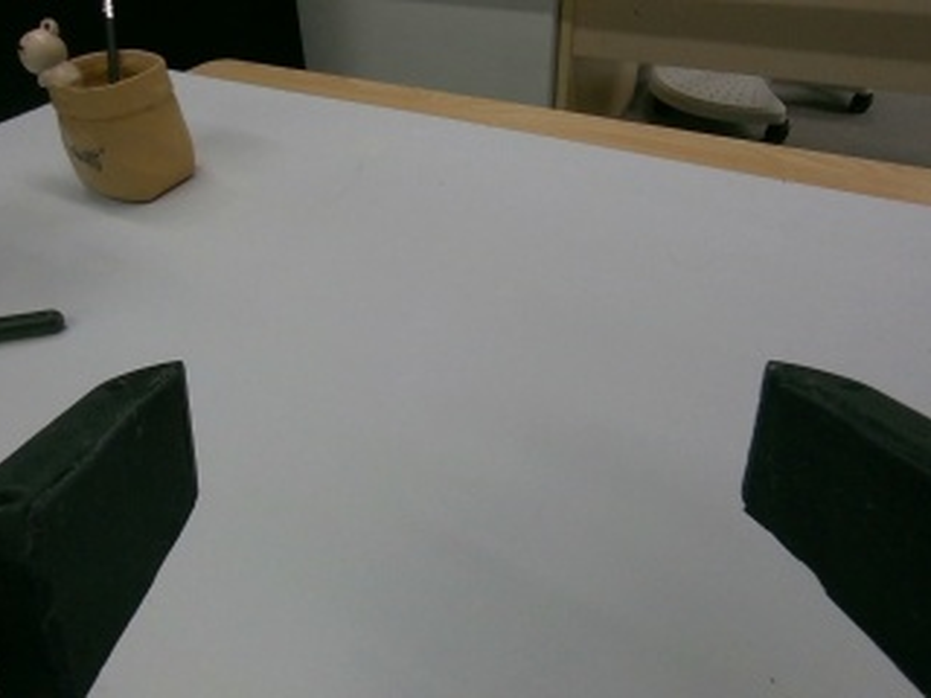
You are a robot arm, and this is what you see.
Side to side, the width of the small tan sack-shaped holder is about 3.0 inches.
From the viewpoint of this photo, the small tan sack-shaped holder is 15.2 inches away.
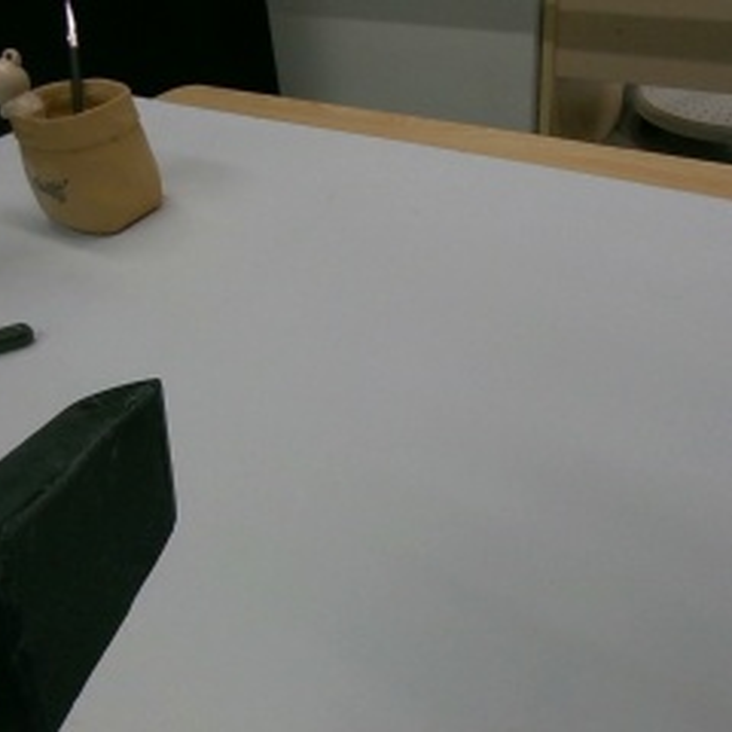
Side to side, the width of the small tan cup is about 3.0 inches.
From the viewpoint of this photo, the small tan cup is 15.5 inches away.
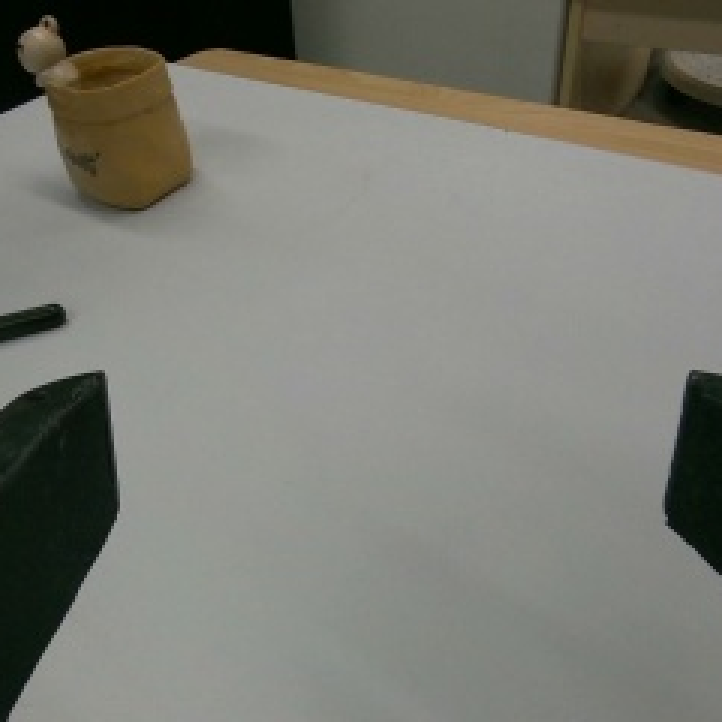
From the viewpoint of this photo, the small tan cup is 14.9 inches away.
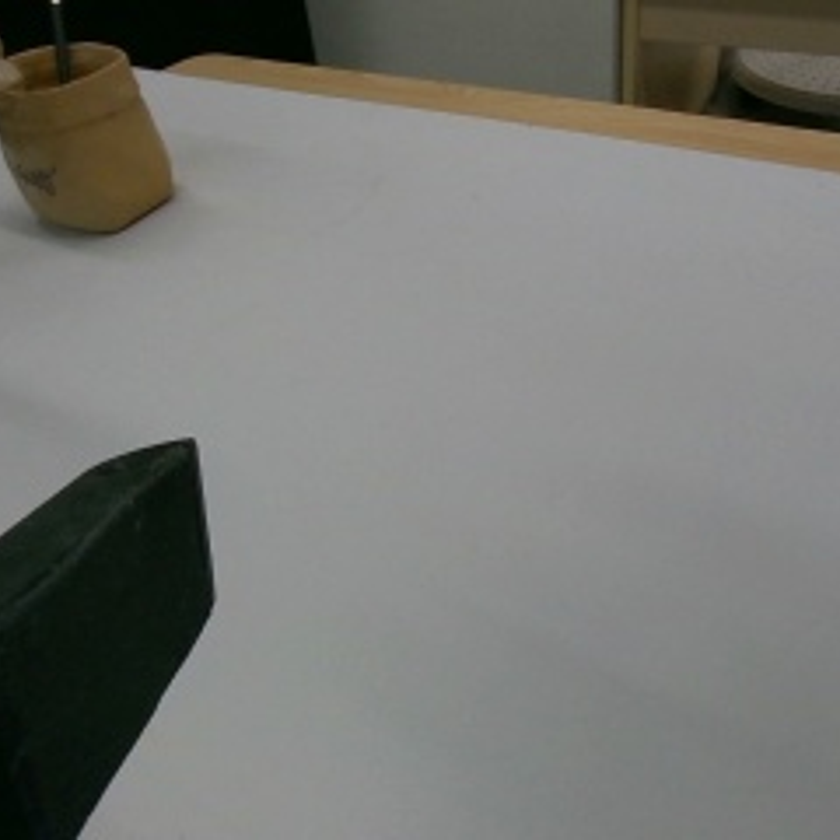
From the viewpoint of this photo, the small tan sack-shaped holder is 14.8 inches away.
